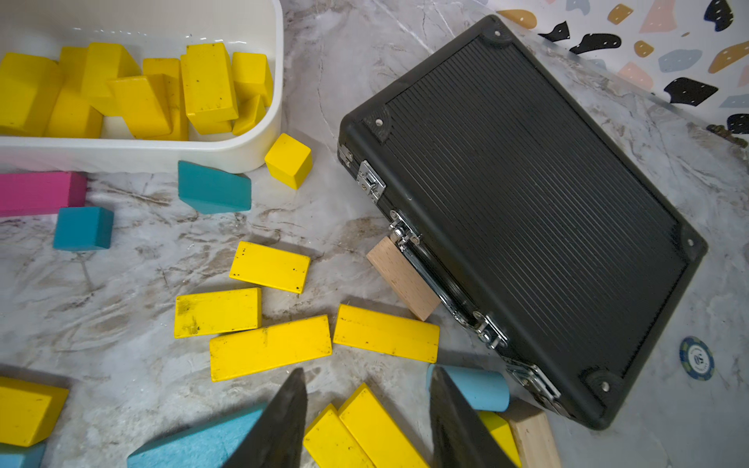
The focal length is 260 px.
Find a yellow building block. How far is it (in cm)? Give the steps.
Pixel: (245, 353)
Endpoints: (210, 360), (329, 336)
Span in pixels = sqrt((329 - 210)**2 + (360 - 336)**2) = 121 px
True span ~ 9.1 cm
Depth = focal length * true span / span in pixels = 260 * 9.1 / 121 = 19.6 cm
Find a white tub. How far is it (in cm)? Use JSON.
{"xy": [154, 26], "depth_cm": 25.3}
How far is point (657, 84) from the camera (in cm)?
38.0
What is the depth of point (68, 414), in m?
0.19
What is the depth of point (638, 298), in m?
0.22
